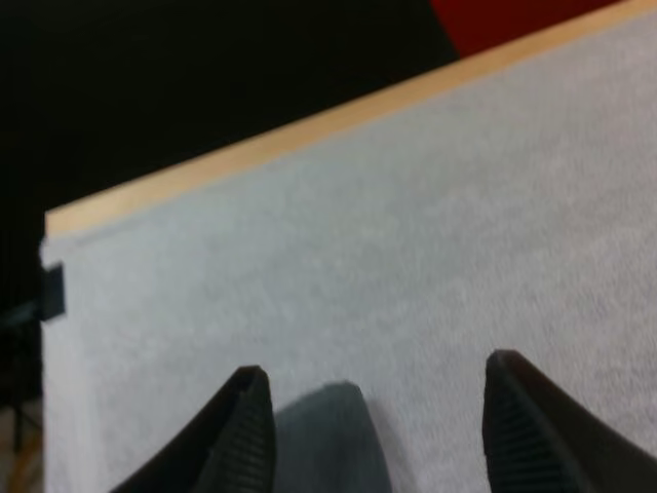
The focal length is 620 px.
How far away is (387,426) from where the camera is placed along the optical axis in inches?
19.01

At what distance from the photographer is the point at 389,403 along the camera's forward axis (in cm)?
49.5

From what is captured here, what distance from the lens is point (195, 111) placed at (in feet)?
3.608

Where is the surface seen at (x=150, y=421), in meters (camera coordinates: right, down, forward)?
(-0.163, 0.138, 0.529)

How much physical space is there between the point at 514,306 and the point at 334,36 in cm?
64.4

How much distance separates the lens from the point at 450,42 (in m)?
1.012

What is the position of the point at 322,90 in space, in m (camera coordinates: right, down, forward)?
(-0.036, -0.282, 1.063)

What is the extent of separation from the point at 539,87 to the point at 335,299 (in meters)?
0.344

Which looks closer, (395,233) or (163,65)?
(395,233)

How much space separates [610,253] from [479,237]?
0.365 feet

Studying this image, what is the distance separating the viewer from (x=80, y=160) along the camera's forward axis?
117.2 centimetres

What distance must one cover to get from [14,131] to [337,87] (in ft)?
1.958

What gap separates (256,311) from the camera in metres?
0.580

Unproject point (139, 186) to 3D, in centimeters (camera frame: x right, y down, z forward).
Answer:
(-23.9, -8.2, 73.4)

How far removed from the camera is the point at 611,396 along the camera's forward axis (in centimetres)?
46.4

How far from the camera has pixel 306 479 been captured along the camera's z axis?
0.448m

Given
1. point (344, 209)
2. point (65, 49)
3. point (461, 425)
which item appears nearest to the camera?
point (461, 425)

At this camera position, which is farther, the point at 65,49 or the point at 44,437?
the point at 65,49

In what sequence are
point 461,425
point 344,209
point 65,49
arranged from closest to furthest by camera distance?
1. point 461,425
2. point 344,209
3. point 65,49

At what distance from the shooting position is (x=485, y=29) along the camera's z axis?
100.3cm

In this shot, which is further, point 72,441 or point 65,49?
point 65,49

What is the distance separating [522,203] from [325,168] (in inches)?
8.41

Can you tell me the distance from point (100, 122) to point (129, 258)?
56.7 centimetres
